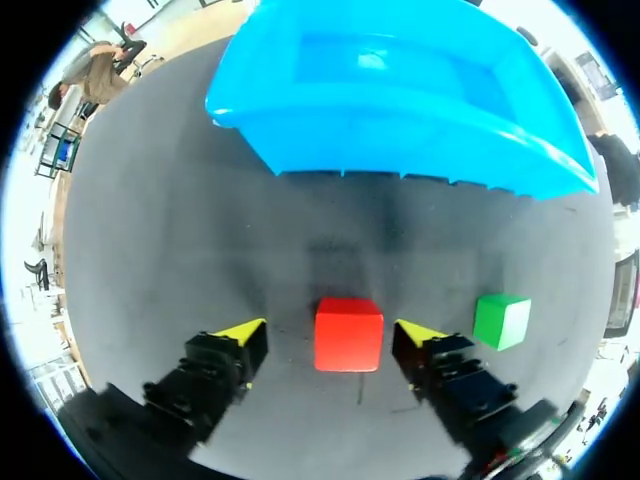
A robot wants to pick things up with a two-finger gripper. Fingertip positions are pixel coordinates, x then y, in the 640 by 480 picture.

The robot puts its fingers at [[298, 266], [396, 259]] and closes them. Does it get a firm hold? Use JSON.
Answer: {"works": false, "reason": "misses"}

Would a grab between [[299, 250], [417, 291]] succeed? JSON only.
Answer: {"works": false, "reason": "misses"}

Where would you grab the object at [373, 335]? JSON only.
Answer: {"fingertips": [[297, 326], [392, 327]]}

